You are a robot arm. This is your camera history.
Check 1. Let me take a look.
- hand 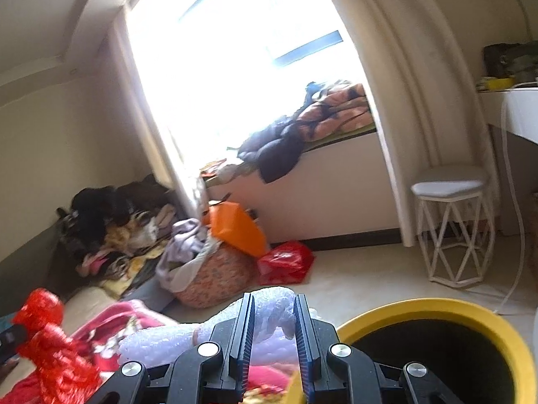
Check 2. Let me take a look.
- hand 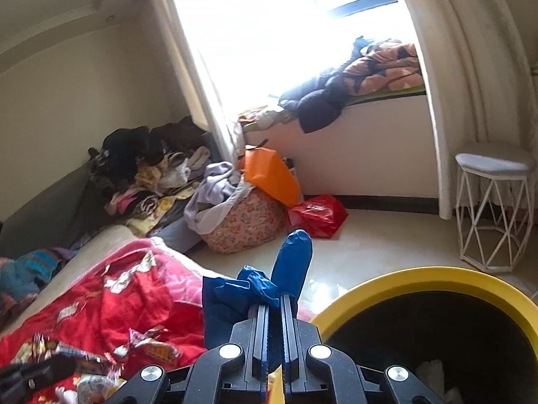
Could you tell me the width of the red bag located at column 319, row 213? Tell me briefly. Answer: About 0.36 m across.
